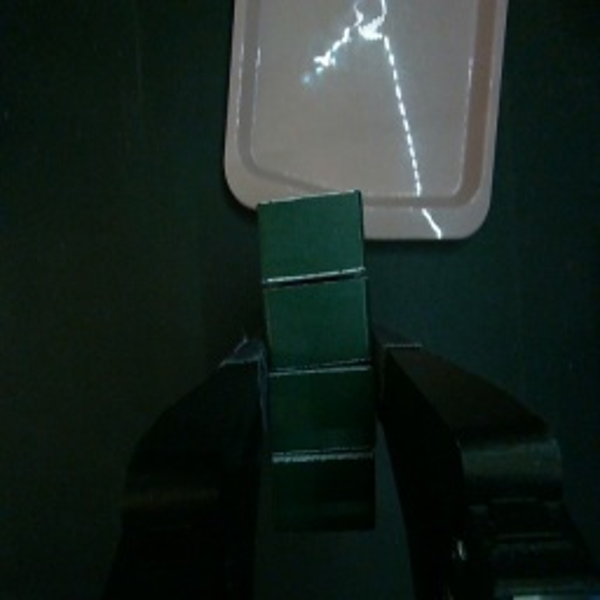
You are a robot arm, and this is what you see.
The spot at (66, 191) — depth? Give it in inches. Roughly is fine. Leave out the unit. 8
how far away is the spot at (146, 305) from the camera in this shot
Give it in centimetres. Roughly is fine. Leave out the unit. 21
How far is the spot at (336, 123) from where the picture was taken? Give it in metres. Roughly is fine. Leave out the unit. 0.21
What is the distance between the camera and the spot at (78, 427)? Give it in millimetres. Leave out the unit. 205
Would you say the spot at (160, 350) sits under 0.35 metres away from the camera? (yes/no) Yes
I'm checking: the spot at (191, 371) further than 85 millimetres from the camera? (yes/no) Yes
